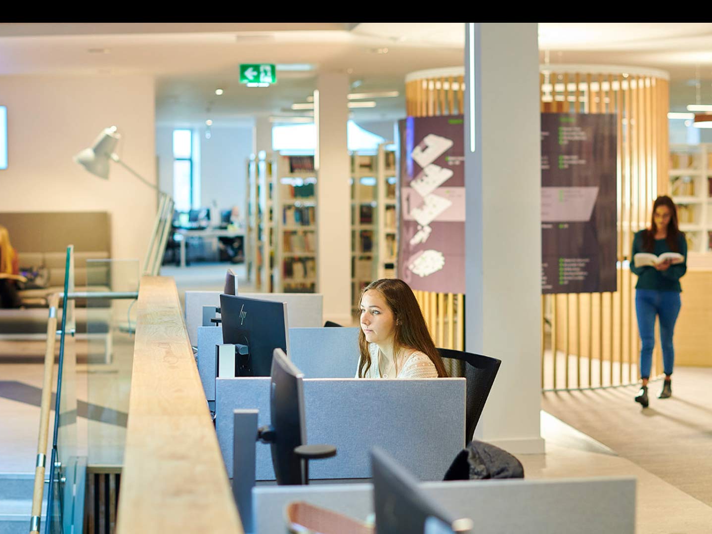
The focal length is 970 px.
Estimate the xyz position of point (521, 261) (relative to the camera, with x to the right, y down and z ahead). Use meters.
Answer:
(0.93, -0.03, 5.48)

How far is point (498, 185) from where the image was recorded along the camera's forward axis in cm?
543

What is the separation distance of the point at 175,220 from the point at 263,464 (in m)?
18.8

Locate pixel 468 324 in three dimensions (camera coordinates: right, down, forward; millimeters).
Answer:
(653, 335, 5648)

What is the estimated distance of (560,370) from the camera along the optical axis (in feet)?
27.6

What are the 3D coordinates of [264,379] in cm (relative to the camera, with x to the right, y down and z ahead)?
(-27, 33, 279)

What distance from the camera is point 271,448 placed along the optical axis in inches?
100

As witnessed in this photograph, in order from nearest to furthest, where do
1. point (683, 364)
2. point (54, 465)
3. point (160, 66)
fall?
1. point (54, 465)
2. point (683, 364)
3. point (160, 66)

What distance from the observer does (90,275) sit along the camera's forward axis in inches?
261

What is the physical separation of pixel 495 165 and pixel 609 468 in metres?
1.75

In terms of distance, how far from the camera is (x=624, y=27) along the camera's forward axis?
7373 millimetres

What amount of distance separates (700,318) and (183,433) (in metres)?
7.41

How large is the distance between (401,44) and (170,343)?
20.2ft

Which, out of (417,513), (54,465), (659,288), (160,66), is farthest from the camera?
(160,66)

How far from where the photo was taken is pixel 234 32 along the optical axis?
821cm

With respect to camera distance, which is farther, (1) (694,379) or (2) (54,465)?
(1) (694,379)

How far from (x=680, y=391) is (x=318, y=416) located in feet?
17.7

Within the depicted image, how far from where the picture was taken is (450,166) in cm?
693

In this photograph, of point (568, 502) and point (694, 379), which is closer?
point (568, 502)

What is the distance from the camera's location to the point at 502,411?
5.53m

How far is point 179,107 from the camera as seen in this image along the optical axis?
1582 cm

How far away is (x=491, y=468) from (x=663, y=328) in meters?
5.28
